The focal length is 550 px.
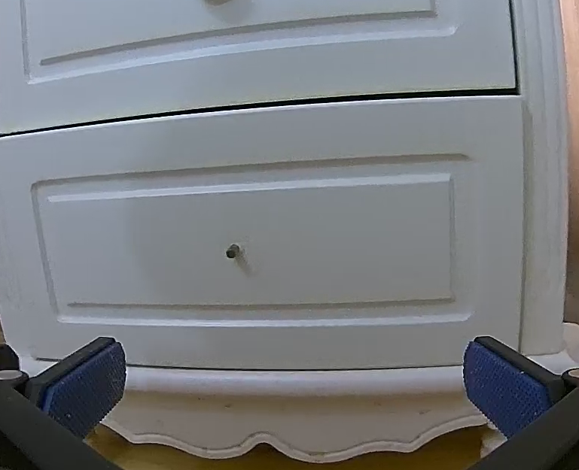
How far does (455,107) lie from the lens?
1.110 ft

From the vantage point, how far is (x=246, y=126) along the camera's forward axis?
36.4 centimetres

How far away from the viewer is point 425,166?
0.353 metres

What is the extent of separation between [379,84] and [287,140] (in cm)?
7.1

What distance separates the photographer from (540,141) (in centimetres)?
34.3

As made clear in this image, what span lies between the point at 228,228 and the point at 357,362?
0.440 ft

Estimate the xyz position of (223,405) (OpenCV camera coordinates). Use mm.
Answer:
(-53, 138, 429)

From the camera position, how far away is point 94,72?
1.242 feet

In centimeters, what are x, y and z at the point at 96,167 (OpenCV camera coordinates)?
(-14.3, -4.9, 39.0)

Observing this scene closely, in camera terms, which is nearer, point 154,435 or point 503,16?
point 503,16

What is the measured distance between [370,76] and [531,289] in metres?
0.188

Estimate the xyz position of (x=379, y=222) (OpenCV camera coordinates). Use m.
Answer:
(0.060, -0.008, 0.367)

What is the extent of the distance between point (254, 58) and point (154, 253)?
15.9cm

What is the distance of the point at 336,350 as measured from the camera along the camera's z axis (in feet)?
1.295

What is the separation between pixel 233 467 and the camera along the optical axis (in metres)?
0.467

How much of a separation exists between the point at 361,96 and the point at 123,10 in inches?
7.18

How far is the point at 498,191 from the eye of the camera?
349mm

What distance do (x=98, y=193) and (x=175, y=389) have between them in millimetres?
165

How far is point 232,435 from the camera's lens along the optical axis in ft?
1.436
